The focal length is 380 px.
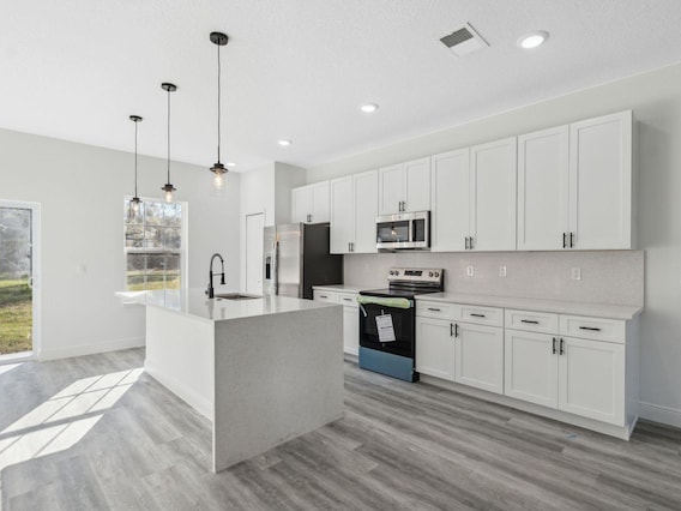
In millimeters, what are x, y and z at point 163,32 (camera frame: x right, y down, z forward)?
(-1160, -1464, 2542)

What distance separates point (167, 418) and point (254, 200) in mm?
3838

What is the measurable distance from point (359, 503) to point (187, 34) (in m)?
3.05

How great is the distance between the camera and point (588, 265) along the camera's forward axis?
324cm

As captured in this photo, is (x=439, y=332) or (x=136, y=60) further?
(x=439, y=332)

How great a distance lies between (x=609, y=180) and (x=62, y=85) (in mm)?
4563

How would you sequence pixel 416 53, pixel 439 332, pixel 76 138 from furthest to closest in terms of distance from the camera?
pixel 76 138 → pixel 439 332 → pixel 416 53

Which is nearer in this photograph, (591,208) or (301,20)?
(301,20)

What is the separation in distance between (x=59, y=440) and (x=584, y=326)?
3868 millimetres

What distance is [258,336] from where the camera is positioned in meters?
2.57

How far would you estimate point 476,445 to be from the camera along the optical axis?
259 centimetres

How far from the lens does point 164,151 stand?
5357 millimetres

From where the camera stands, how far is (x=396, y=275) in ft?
15.5

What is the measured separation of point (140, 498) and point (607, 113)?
4285mm

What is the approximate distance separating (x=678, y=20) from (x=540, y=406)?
284cm

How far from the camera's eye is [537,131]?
327cm

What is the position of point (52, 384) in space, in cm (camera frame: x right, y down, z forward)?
(-291, 130, 395)

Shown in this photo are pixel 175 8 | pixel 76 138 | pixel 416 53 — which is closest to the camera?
pixel 175 8

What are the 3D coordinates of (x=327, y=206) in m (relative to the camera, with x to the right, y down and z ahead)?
(-0.17, -0.68, 5.33)

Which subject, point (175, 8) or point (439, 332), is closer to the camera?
point (175, 8)

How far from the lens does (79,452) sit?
258 cm

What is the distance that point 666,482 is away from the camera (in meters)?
2.12

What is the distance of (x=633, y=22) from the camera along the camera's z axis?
233 cm
